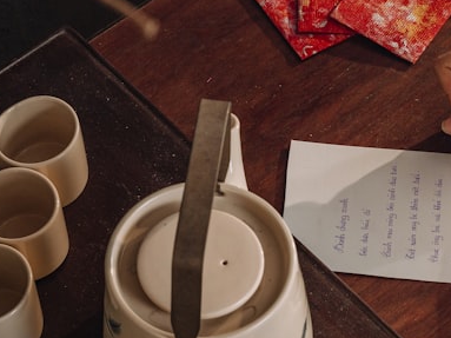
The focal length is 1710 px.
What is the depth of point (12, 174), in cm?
117.8
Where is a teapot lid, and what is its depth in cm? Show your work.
Pixel: (218, 269)
Edge pixels: (136, 264), (264, 264)
Size in pixels = 264 - 136 = 128 px
True size ≈ 8.0 cm
Distance from the camera = focal length × true size / size in pixels = 1710 × 8.0 / 128 = 106.9 cm
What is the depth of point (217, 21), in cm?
136.2
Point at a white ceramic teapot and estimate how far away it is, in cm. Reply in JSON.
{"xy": [232, 300], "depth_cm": 104.7}
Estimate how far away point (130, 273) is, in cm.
108.1
